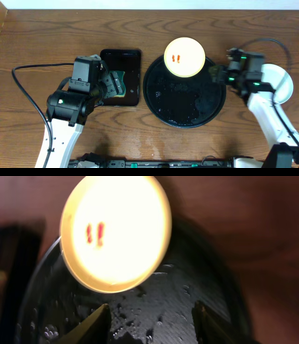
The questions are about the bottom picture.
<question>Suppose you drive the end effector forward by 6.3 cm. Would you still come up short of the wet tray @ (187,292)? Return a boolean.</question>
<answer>true</answer>
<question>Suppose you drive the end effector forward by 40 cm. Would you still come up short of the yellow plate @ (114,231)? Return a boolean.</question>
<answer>false</answer>
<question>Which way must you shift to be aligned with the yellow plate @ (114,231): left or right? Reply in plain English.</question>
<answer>Aligning the TCP with the yellow plate @ (114,231) requires a shift to the left.</answer>
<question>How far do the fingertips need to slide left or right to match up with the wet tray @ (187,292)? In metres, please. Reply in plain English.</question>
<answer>Seen from the wrist camera, the wet tray @ (187,292) is offset from the fingertips by 0.05 m right.</answer>
